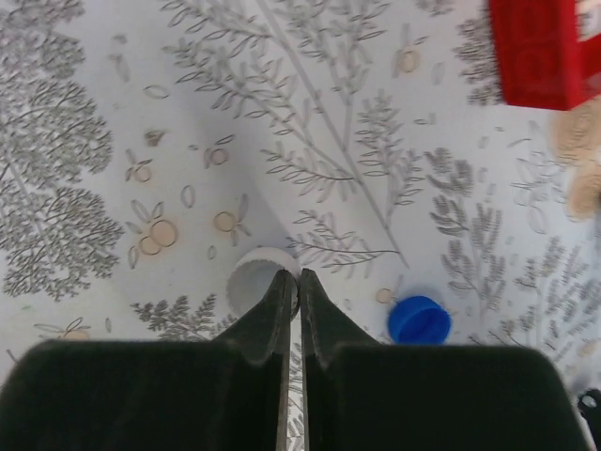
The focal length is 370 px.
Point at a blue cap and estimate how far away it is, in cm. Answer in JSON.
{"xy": [418, 321], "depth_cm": 18.4}
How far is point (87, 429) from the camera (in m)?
0.030
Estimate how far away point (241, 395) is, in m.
0.041
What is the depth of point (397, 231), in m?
0.173
